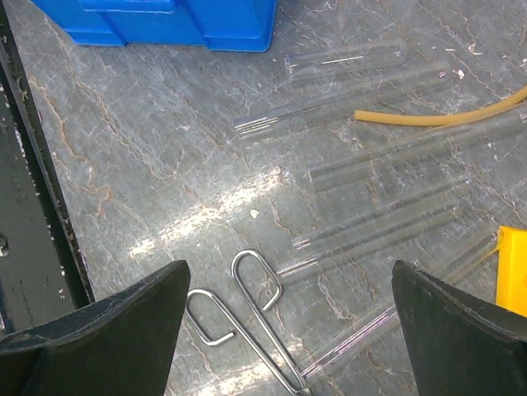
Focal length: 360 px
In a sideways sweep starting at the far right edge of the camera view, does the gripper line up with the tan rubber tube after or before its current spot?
Before
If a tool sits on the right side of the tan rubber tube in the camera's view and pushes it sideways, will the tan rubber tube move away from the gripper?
No
